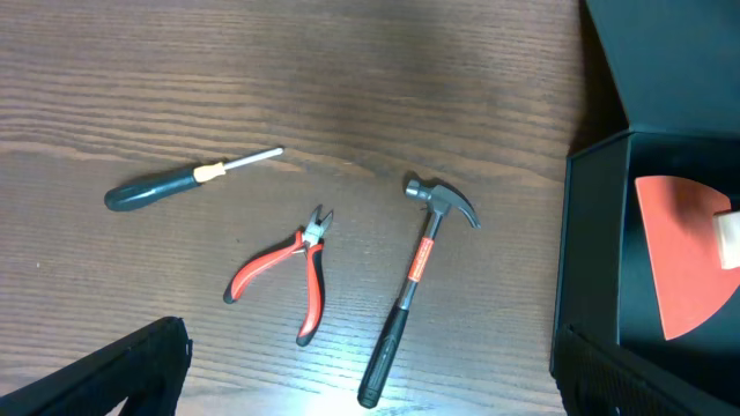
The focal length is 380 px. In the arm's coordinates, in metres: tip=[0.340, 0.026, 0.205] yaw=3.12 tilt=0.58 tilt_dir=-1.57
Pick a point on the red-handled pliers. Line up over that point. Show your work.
Red-handled pliers: pixel (306, 243)
Where the gripper would land: (374, 280)
Gap right in the image ≈ -0.056 m
Gap up in the image ≈ 0.030 m
Image right, in the arm's axes = (cos(yaw), sin(yaw)) = (cos(3.12), sin(3.12)) = (-1.000, 0.022)
Image up, in the arm's axes = (-sin(yaw), cos(yaw)) = (-0.022, -1.000)
Move = gap right · image right + gap up · image up = -0.056 · (-1.000, 0.022) + 0.030 · (-0.022, -1.000) = (0.055, -0.031) m
Goal = tip + move = (0.340, 0.026) + (0.055, -0.031) = (0.395, -0.005) m
Length of the move = √(0.055² + (-0.031)²) = 0.063 m
Lined up before moving (within 0.02 m)? 0.063 ≥ 0.02, so no
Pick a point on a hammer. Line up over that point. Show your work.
Hammer: pixel (441, 198)
Where the gripper would land: (374, 280)
Gap right in the image ≈ 0.053 m
Gap up in the image ≈ 0.067 m
Image right, in the arm's axes = (cos(yaw), sin(yaw)) = (cos(3.12), sin(3.12)) = (-1.000, 0.022)
Image up, in the arm's axes = (-sin(yaw), cos(yaw)) = (-0.022, -1.000)
Move = gap right · image right + gap up · image up = 0.053 · (-1.000, 0.022) + 0.067 · (-0.022, -1.000) = (-0.054, -0.066) m
Goal = tip + move = (0.340, 0.026) + (-0.054, -0.066) = (0.286, -0.040) m
Length of the move = √((-0.054)² + (-0.066)²) = 0.085 m
Lined up before moving (within 0.02 m)? 0.085 ≥ 0.02, so no
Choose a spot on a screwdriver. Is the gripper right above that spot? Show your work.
Screwdriver: pixel (130, 197)
Where the gripper would land: (374, 280)
Gap right in the image ≈ -0.198 m
Gap up in the image ≈ 0.066 m
Image right, in the arm's axes = (cos(yaw), sin(yaw)) = (cos(3.12), sin(3.12)) = (-1.000, 0.022)
Image up, in the arm's axes = (-sin(yaw), cos(yaw)) = (-0.022, -1.000)
Move = gap right · image right + gap up · image up = -0.198 · (-1.000, 0.022) + 0.066 · (-0.022, -1.000) = (0.197, -0.070) m
Goal = tip + move = (0.340, 0.026) + (0.197, -0.070) = (0.537, -0.044) m
Length of the move = √(0.197² + (-0.070)²) = 0.209 m
Lined up (within 0.02 m)? 0.209 ≥ 0.02, so no
